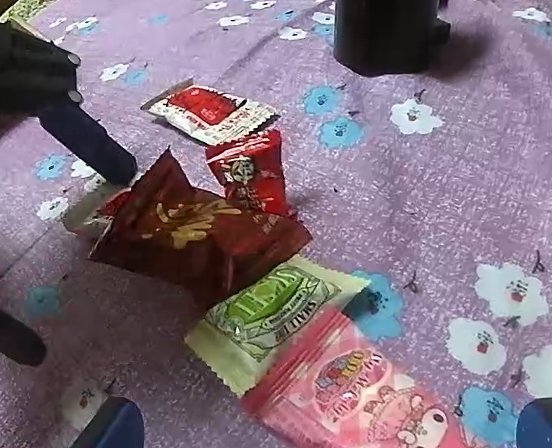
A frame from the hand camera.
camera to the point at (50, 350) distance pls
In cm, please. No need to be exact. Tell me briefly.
The distance between the lens and the point at (50, 350) is 17 centimeters.
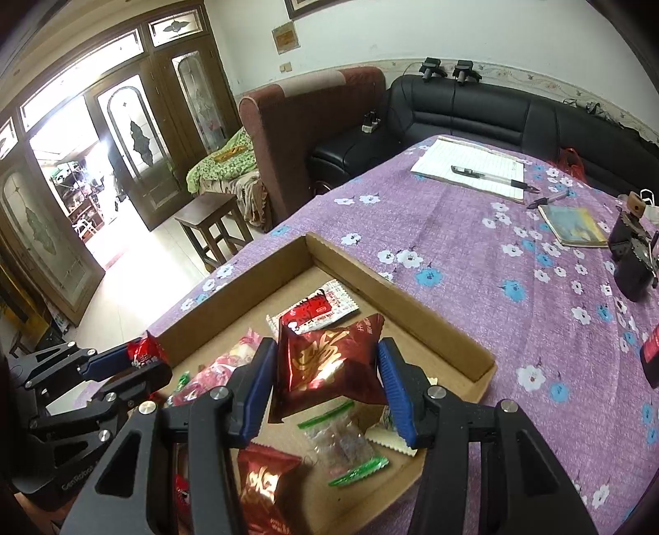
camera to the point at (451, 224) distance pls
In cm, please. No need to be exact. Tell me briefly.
The distance between the lens and the point at (451, 224) is 27 centimeters.
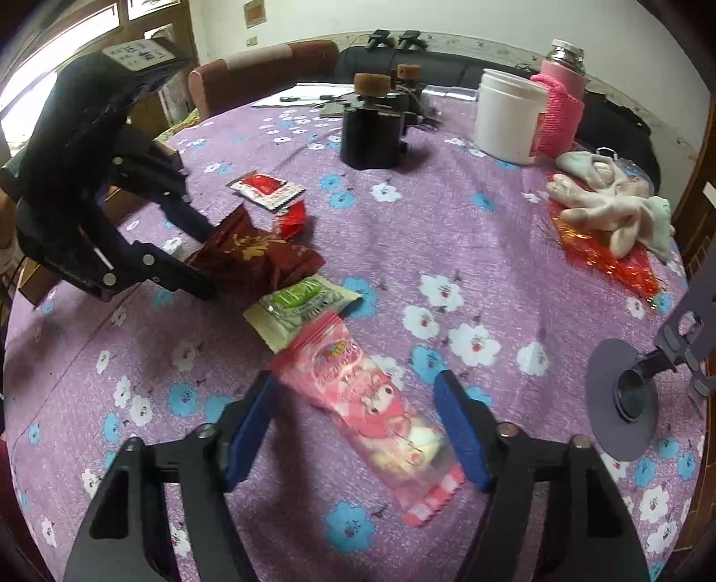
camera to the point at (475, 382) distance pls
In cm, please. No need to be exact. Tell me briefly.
The distance between the lens and the point at (475, 382) is 12 centimeters.
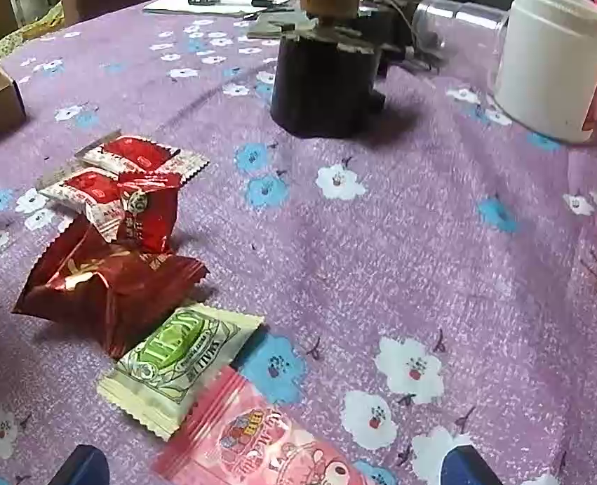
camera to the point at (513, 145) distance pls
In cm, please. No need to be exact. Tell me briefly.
The distance between the lens and the point at (513, 145) is 25 centimeters.
